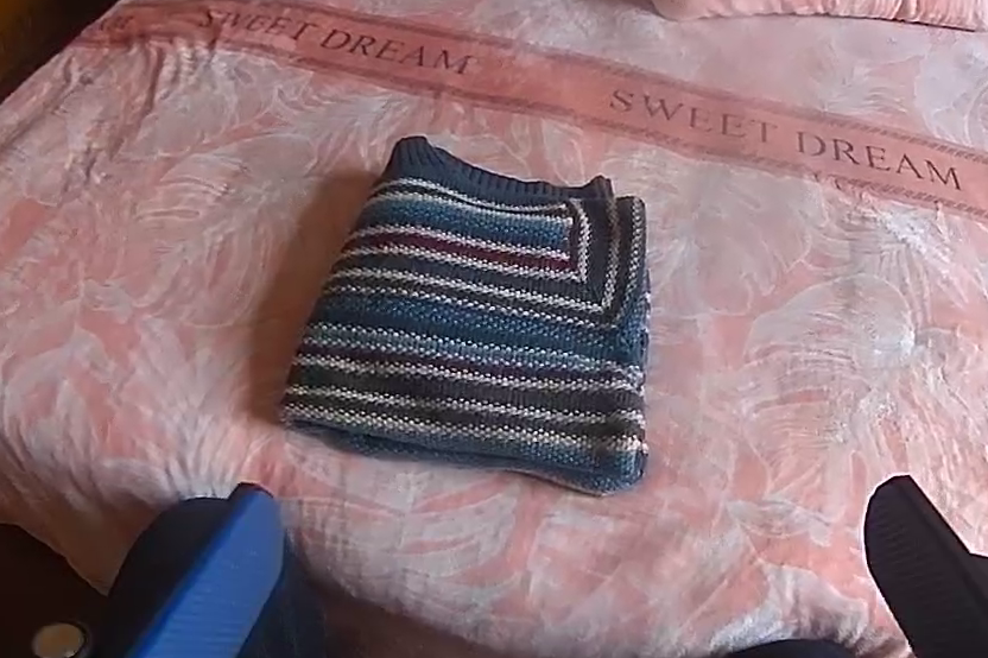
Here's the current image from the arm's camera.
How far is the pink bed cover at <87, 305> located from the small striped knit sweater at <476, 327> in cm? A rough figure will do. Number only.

38

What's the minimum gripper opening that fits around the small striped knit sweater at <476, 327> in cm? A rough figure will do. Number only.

24

